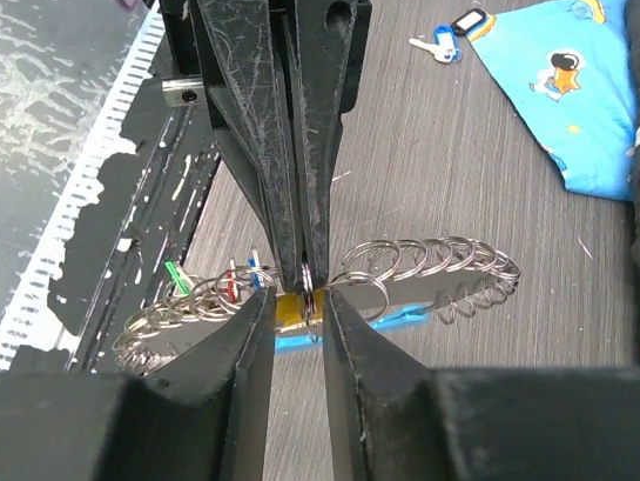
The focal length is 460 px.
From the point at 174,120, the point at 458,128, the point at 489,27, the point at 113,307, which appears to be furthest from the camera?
the point at 489,27

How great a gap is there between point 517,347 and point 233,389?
0.409m

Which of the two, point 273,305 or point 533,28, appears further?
point 533,28

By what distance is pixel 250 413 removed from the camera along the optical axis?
0.292ft

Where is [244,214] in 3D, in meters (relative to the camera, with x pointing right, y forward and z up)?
(-0.072, 0.438, 0.024)

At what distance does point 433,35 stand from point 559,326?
1.126 feet

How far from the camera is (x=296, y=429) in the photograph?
0.382 metres

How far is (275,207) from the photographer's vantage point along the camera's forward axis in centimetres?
14.0

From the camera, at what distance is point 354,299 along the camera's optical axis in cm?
17.3

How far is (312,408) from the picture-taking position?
38.9 centimetres

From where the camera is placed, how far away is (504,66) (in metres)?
0.526

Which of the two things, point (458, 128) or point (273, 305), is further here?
point (458, 128)

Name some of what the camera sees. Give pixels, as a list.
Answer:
- keyring (435, 259)

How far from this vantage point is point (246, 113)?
132mm

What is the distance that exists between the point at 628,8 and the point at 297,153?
1.985 ft

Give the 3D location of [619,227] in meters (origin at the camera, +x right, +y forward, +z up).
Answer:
(0.306, 0.478, 0.013)

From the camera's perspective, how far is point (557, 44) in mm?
539

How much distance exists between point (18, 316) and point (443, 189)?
0.410 meters
